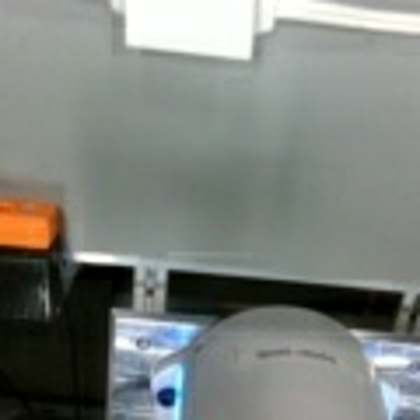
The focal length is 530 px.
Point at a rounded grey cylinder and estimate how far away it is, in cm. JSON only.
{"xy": [281, 362], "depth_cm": 34.0}
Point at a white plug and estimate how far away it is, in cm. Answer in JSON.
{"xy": [190, 26], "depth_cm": 17.8}
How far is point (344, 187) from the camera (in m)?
0.23
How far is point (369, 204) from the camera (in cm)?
23.4
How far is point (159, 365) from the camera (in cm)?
40.5
